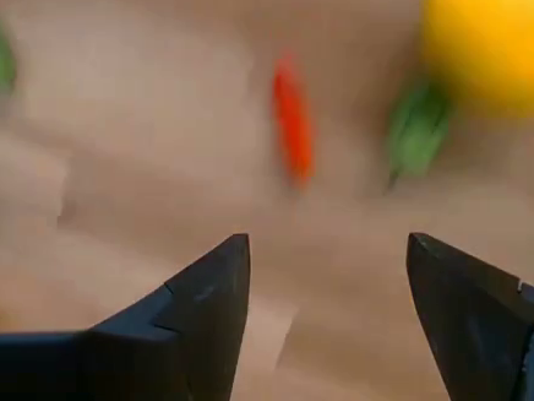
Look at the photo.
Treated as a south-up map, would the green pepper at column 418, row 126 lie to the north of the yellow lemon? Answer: yes
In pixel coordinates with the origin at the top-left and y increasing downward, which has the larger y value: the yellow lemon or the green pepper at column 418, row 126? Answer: the green pepper
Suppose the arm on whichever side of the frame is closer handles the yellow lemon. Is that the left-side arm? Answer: no
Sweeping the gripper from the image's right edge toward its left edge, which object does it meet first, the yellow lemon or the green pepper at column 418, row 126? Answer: the yellow lemon
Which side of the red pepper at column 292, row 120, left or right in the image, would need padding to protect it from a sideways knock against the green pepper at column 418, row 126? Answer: right
